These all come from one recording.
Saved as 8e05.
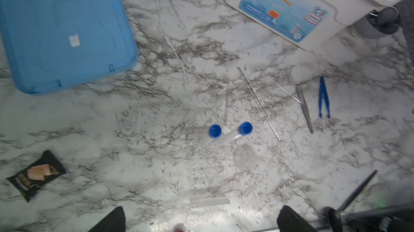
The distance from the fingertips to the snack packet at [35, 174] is 0.347 m.
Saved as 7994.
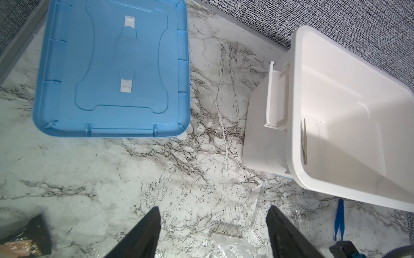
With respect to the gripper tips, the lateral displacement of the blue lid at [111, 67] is 0.193 m to the left.
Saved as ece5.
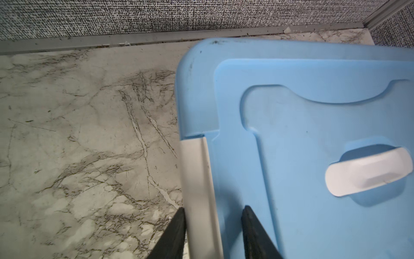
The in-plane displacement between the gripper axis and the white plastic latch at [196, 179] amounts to 0.009 m to the left and 0.027 m up.
